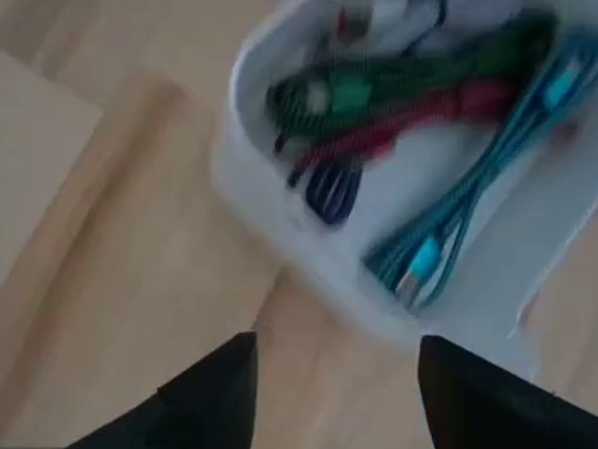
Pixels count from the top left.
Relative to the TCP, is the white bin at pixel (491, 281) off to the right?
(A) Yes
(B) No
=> A
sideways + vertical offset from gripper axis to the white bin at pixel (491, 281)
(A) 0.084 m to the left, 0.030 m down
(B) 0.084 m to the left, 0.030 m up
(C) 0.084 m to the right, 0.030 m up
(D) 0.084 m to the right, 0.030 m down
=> D
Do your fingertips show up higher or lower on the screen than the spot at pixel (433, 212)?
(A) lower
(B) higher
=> A
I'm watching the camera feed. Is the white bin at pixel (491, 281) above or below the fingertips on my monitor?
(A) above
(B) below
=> A
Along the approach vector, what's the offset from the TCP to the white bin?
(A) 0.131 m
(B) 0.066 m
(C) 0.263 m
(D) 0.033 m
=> A
